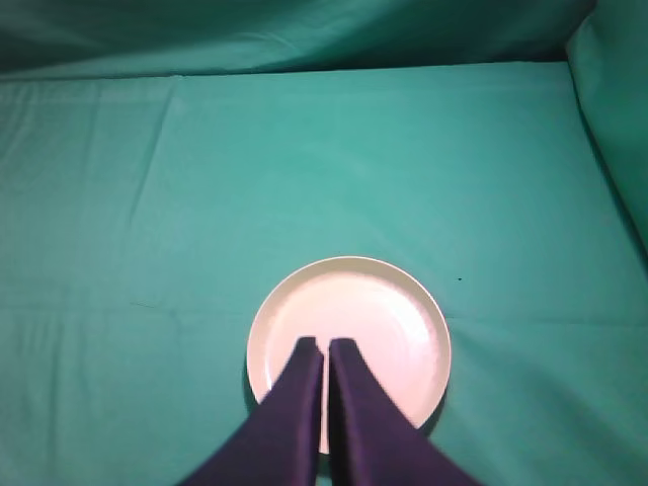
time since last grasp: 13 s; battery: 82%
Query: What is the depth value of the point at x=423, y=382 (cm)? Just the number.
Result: 44.8
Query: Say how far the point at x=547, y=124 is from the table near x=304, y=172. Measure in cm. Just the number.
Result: 29.3
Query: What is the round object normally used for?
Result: Holding or serving food
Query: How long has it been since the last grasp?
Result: It has been 13 seconds since the last grasp.
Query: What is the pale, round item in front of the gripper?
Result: A plate
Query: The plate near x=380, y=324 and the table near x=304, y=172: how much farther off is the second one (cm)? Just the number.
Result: 12.1
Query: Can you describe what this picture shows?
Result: A pale, empty plate lies on a green cloth-covered surface, with two dark gripper fingers reaching in from the bottom edge.
